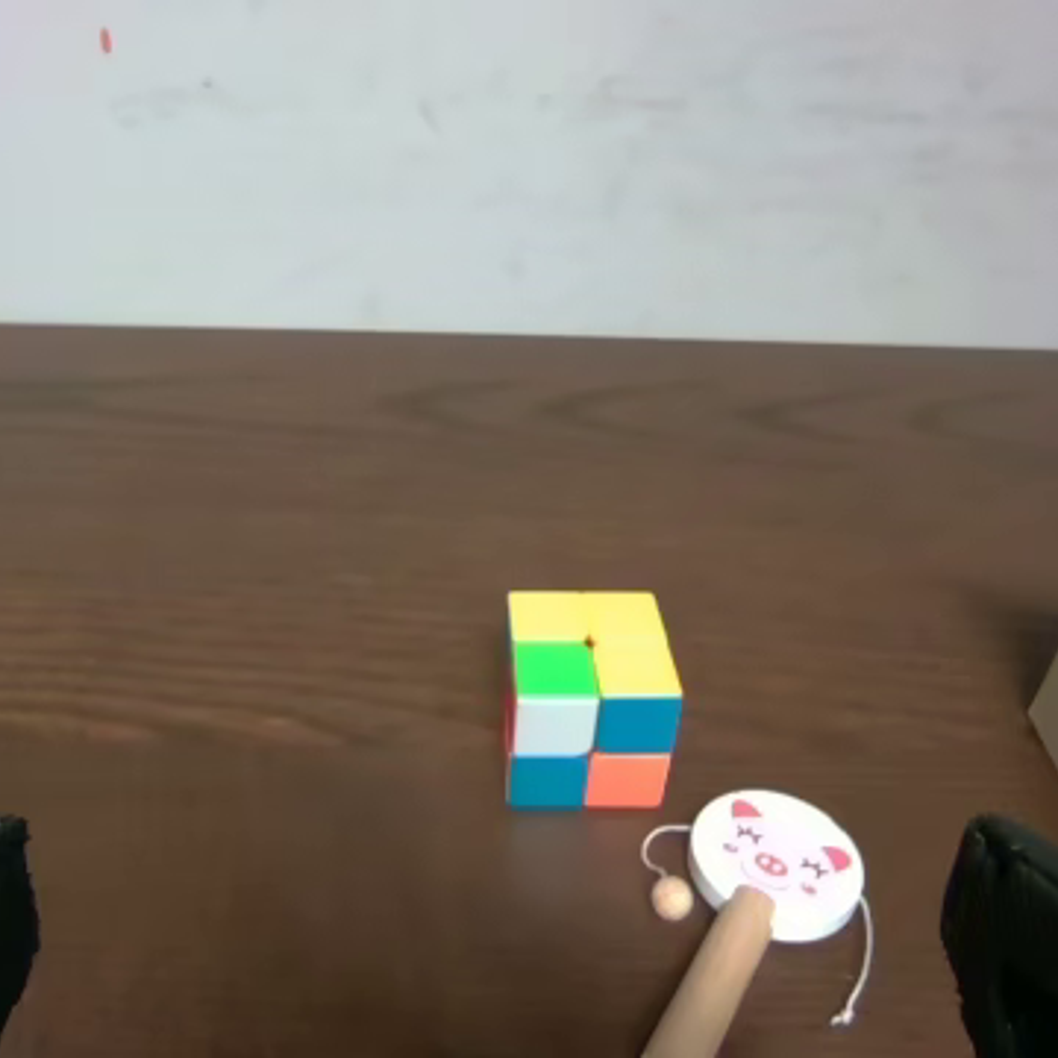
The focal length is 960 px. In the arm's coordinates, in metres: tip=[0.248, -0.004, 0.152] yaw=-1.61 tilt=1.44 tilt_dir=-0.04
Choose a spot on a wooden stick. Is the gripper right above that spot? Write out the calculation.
Wooden stick: at (712, 980)
Going straight down, the gripper lands: below the image
Error right in the image ≈ 0.066 m
Error up in the image ≈ 0.081 m
Image right, in the arm's axes = (cos(yaw), sin(yaw)) = (cos(-1.61), sin(-1.61)) = (-0.039, -0.999)
Image up, in the arm's axes = (-sin(yaw), cos(yaw)) = (0.999, -0.039)
Move = error right * image right + error up * image up = 0.066 * (-0.039, -0.999) + 0.081 * (0.999, -0.039) = (0.078, -0.069) m
Goal = tip + move = (0.248, -0.004) + (0.078, -0.069) = (0.326, -0.073) m
Length of the move = sqrt(0.078^2 + (-0.069)^2) = 0.104 m
Lined up (within 0.02 m)? 0.104 >= 0.02, so no
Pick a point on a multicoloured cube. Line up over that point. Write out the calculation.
Multicoloured cube: at (589, 697)
Going straight down, the gripper lands: below the image
Error right in the image ≈ 0.035 m
Error up in the image ≈ 0.144 m
Image right, in the arm's axes = (cos(yaw), sin(yaw)) = (cos(-1.61), sin(-1.61)) = (-0.039, -0.999)
Image up, in the arm's axes = (-sin(yaw), cos(yaw)) = (0.999, -0.039)
Move = error right * image right + error up * image up = 0.035 * (-0.039, -0.999) + 0.144 * (0.999, -0.039) = (0.142, -0.041) m
Goal = tip + move = (0.248, -0.004) + (0.142, -0.041) = (0.390, -0.045) m
Length of the move = sqrt(0.142^2 + (-0.041)^2) = 0.148 m
Already lined up (within 0.02 m)? 0.148 >= 0.02, so no
